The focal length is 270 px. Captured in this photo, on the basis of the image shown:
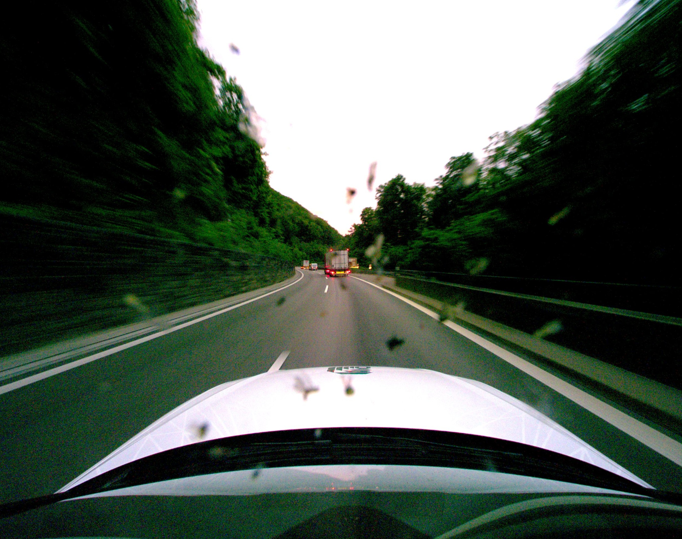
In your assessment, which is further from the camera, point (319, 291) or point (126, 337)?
point (319, 291)

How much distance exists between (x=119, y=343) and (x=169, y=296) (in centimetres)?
375

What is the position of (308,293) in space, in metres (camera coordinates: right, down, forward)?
(-1.92, 1.41, 16.25)

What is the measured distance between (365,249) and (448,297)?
66282mm

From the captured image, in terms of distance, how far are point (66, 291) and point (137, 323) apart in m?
2.05

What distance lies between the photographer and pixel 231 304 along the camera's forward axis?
11.8 metres

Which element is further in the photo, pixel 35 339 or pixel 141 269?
pixel 141 269

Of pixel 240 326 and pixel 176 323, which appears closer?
pixel 240 326

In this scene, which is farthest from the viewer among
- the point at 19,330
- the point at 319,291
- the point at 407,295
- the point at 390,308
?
the point at 319,291

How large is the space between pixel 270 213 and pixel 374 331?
60.7 meters

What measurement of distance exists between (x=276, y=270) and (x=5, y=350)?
70.1ft

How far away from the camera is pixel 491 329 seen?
18.4ft

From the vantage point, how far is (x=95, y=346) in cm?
572

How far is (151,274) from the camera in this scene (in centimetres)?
860

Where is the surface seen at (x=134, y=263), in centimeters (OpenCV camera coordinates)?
(-604, -17, 793)

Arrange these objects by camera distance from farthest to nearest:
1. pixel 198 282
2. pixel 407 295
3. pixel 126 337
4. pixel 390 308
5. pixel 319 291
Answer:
pixel 319 291 → pixel 407 295 → pixel 198 282 → pixel 390 308 → pixel 126 337

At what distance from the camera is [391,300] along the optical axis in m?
11.5

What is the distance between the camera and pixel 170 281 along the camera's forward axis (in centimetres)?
948

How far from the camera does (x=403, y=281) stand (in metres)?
16.1

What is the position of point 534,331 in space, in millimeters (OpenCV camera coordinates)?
(3764, 1174, 5102)

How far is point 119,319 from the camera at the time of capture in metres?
7.29

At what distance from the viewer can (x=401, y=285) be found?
16.6m

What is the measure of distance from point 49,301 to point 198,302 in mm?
5614
